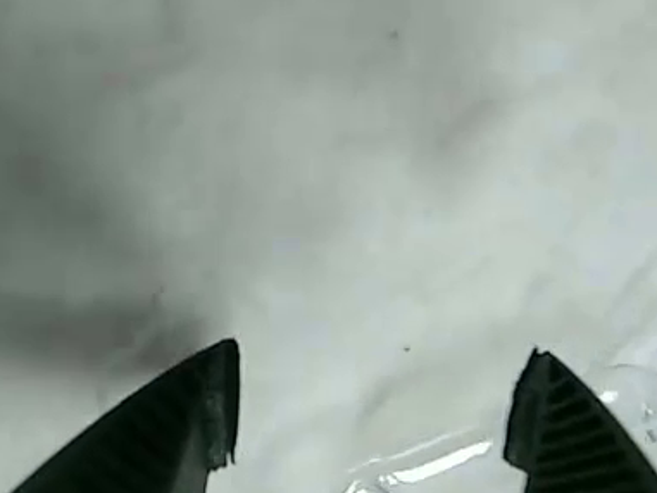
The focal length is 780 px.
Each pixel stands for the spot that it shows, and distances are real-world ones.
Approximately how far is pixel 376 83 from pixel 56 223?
54mm

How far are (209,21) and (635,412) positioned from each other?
0.694 ft

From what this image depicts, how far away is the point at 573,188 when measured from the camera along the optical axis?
0.563 ft

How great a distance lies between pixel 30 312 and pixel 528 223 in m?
0.105

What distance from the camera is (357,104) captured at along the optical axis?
126mm

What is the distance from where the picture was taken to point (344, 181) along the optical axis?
0.439ft

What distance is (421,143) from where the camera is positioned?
13.9cm

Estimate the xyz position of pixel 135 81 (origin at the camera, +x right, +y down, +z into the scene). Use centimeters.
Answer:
(-2.5, -2.2, 10.3)

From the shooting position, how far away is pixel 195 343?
0.135m

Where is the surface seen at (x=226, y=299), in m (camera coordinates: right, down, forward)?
(-0.018, 0.009, 0.133)

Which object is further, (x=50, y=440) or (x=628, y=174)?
(x=628, y=174)

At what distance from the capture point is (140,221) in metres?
0.114

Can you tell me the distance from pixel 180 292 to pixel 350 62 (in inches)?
1.78

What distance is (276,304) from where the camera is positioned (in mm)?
141

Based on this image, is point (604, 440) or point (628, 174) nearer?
point (604, 440)

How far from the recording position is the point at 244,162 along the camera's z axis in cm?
11.9

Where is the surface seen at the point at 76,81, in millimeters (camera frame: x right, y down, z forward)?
(-32, -21, 99)

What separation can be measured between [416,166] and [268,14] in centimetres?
4.5

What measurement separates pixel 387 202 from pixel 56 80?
0.212 ft

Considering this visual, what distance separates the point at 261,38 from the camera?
0.361 feet
